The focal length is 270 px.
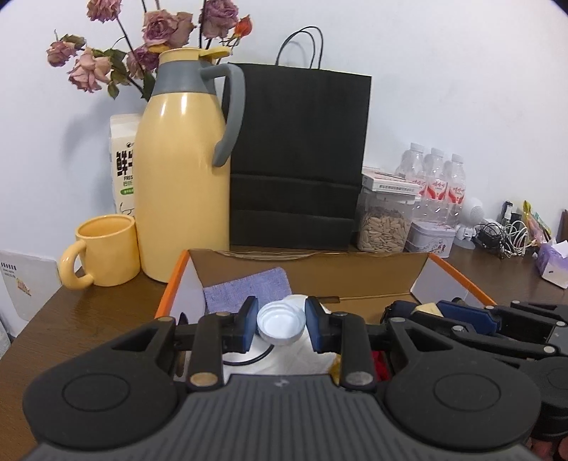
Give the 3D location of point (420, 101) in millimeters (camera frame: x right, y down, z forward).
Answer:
(320, -317, 499)

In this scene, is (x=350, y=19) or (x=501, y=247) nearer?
(x=350, y=19)

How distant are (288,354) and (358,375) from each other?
10.9 cm

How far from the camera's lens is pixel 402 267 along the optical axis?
337 millimetres

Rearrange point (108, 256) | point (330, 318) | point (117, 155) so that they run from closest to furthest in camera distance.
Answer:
1. point (330, 318)
2. point (108, 256)
3. point (117, 155)

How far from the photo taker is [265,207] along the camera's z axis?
0.46 m

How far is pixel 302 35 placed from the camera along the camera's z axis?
0.44 m

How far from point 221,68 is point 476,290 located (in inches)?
15.39

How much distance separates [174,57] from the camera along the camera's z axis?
0.837 ft

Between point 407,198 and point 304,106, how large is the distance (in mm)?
241

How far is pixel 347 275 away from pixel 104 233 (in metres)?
0.36

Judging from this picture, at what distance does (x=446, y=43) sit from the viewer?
1.422ft

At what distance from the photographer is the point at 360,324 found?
9.4cm

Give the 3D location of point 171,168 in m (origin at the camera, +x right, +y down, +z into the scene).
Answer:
(-0.131, -0.080, 0.286)

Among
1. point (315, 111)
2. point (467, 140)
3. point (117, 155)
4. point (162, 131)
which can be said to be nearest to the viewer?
point (162, 131)

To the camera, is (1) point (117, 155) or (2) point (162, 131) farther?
(1) point (117, 155)

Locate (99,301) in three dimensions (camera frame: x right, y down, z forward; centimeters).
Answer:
(-23.7, 8.3, 27.8)

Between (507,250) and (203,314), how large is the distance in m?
0.78

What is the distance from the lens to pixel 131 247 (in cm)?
32.4

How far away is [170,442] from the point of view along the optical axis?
36mm

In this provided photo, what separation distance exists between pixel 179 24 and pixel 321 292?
42.4 centimetres

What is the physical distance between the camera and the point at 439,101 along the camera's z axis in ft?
1.63

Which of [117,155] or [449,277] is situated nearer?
[449,277]
